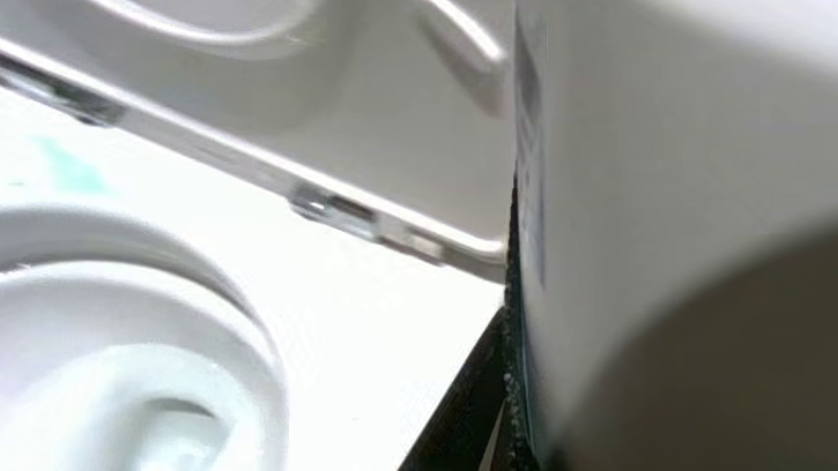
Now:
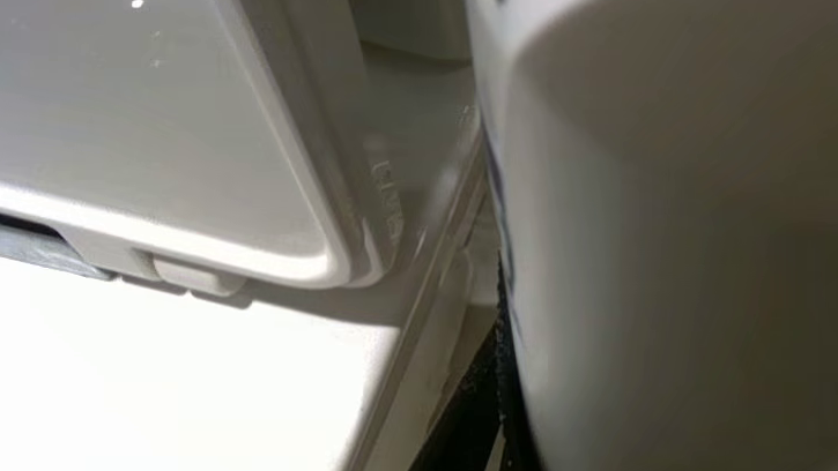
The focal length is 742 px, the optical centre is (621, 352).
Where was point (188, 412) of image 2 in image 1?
[399, 307]
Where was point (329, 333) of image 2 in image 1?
[474, 278]
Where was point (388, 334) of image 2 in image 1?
[504, 283]
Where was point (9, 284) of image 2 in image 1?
[313, 231]
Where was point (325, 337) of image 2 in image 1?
[471, 280]
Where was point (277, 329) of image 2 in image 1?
[447, 273]
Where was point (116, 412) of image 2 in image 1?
[362, 301]
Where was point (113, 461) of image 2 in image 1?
[360, 325]
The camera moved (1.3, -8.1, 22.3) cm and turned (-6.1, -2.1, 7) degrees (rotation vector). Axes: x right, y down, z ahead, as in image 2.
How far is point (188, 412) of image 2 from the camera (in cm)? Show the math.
Match in image 1: (399, 307)
Lens distortion: small
With the camera's turn undone = (399, 307) rotated by (6.1, 2.1, -7) degrees = (418, 254)
Shift in x = 418 - 188 = 230 px
Pixels from centre = 418 - 621 = -203 px
Depth = (focal length × move right - pixels from centre × move ahead) / shift = (742 × 1.3 - (-203) × 22.3) / 230 = (964.6 - (-4526.9)) / 230 = 5491.5 / 230 = 23.9 cm
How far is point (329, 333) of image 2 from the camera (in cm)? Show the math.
Match in image 1: (474, 278)
Lens distortion: small
With the camera's turn undone = (474, 278) rotated by (6.1, 2.1, -7) degrees = (487, 215)
Shift in x = 487 - 329 = 158 px
Pixels from centre = 487 - 621 = -134 px
Depth = (focal length × move right - pixels from centre × move ahead) / shift = (742 × 1.3 - (-134) × 22.3) / 158 = (964.6 - (-2988.2)) / 158 = 3952.8 / 158 = 25.0 cm
